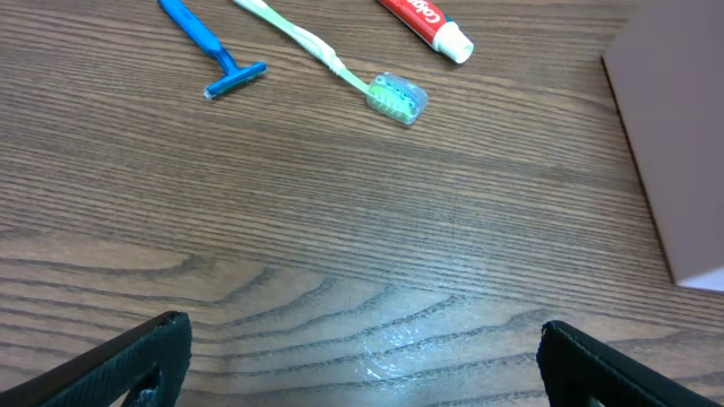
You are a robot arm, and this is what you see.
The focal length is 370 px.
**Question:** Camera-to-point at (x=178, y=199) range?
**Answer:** 198 millimetres

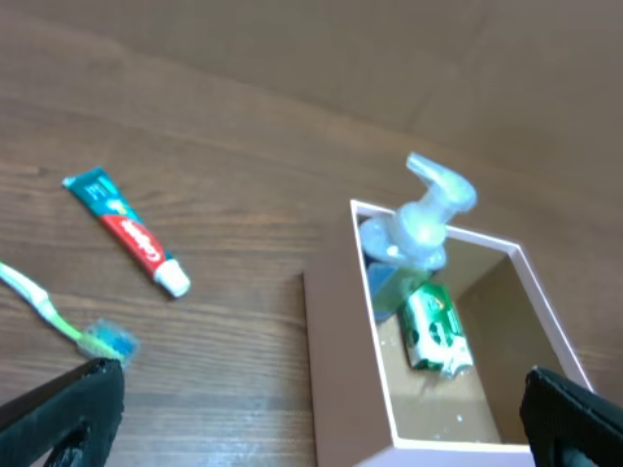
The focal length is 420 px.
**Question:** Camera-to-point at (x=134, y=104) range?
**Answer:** 474 millimetres

